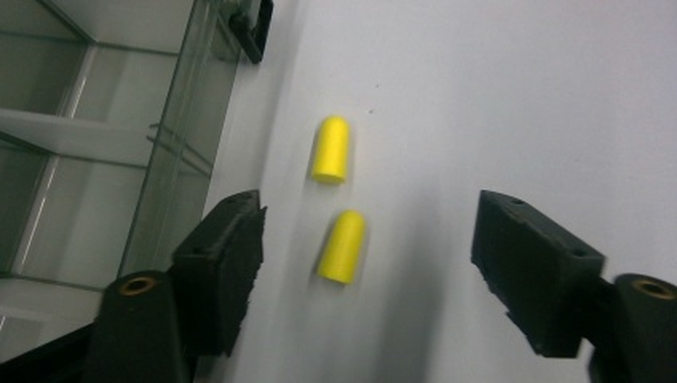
Taking the spot at x=200, y=118 as the reference, the spot at x=339, y=21 is farther away by 4 cm.
Taking the spot at x=91, y=126 as the reference, the spot at x=18, y=213 is farther away by 3 cm.
Of the spot at x=291, y=40 and the spot at x=238, y=347, the camera is closer to the spot at x=238, y=347.
The camera sees the spot at x=130, y=208 at a depth of 13 cm.
The spot at x=18, y=213 and the spot at x=291, y=40 are 12 cm apart.
